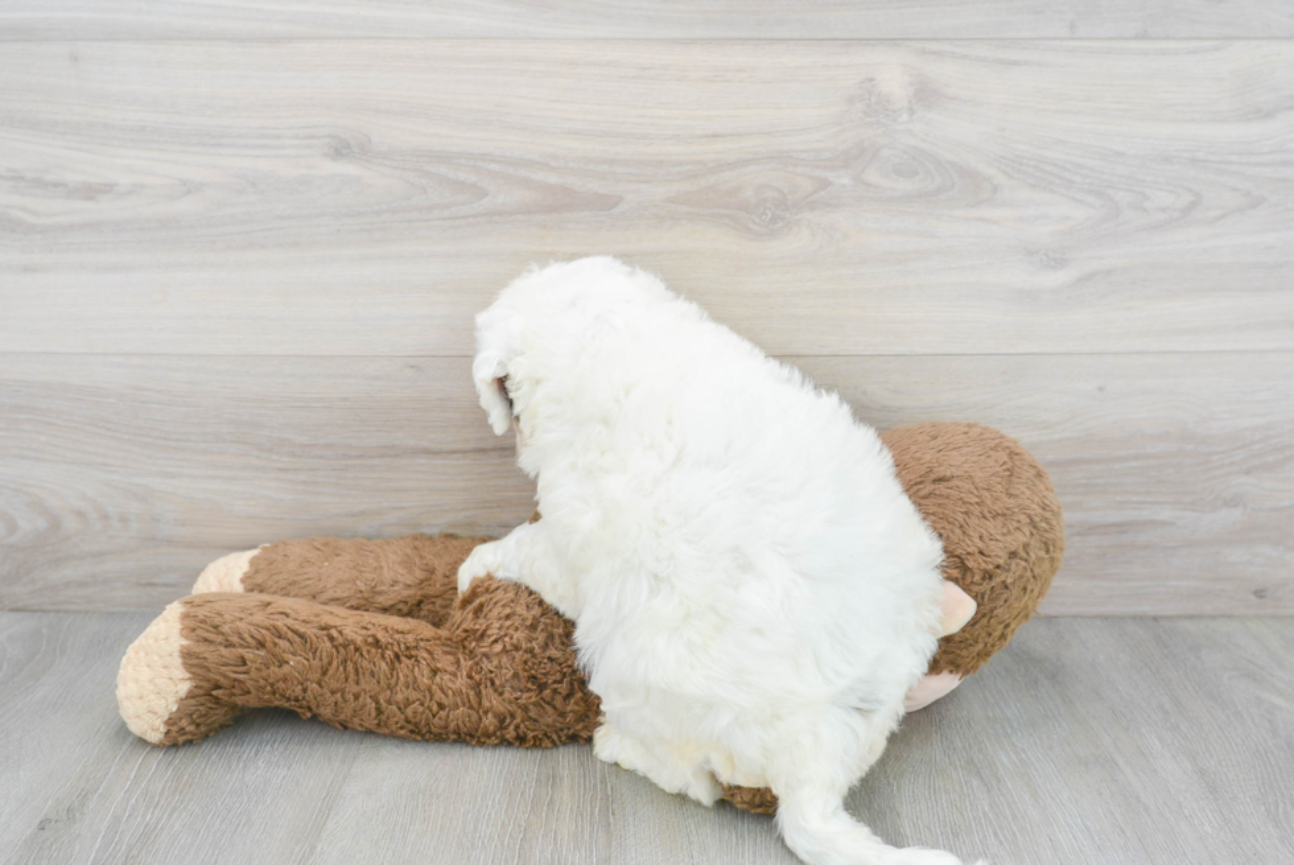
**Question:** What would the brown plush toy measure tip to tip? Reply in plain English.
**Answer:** I'd put the brown plush toy at 0.540 meters.

